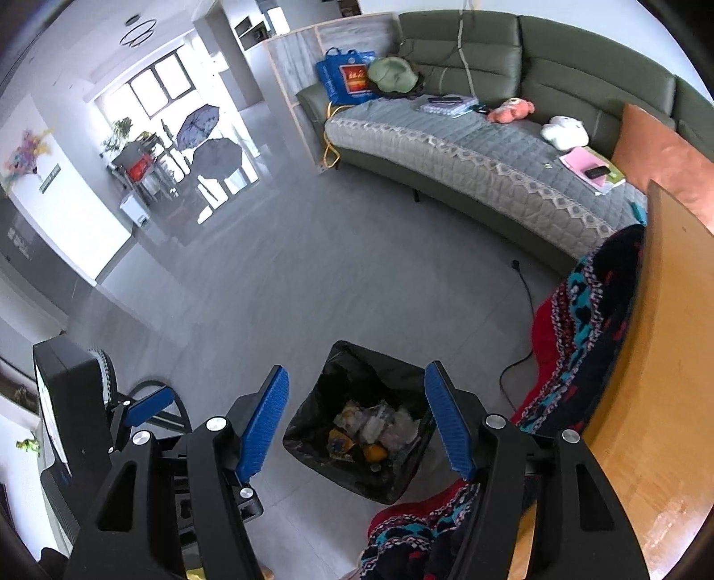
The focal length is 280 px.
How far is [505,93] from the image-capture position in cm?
84.3

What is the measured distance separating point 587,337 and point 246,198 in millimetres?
2070

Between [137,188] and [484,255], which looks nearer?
[484,255]

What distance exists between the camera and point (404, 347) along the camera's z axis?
0.924 metres

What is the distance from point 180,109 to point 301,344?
484.0 centimetres

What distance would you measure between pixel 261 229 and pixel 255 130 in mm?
2261

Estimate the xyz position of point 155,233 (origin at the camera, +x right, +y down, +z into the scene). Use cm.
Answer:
(-196.9, -66.5, 209.0)

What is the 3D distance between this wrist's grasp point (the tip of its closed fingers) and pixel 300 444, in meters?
0.588

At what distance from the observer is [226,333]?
1157 mm

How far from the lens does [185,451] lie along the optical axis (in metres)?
0.063

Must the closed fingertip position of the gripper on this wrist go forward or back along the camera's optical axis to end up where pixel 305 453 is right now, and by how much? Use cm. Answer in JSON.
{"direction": "forward", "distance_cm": 46.2}

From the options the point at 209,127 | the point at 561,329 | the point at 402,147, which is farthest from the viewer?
the point at 209,127

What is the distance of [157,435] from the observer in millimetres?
948

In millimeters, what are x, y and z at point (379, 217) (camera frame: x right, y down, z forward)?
(109, -405, 1292)

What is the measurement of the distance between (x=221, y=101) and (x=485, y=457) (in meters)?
5.456

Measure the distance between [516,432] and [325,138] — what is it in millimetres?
1569

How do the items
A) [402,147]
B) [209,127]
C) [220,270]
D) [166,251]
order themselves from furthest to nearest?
[209,127], [166,251], [220,270], [402,147]

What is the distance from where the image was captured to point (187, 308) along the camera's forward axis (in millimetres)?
1331

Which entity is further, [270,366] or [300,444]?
[270,366]

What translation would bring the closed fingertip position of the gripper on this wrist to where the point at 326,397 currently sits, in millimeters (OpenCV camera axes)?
(-83, 228, 591)

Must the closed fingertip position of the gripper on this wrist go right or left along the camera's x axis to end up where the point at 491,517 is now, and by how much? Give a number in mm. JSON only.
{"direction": "right", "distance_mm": 28}

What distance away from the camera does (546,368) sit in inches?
23.11

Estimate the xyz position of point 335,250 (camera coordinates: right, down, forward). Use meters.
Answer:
(-0.099, -0.231, 1.249)

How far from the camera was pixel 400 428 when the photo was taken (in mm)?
708

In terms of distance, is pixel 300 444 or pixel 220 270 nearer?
pixel 300 444

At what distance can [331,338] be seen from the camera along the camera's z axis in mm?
1013

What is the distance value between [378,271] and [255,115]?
3819 mm
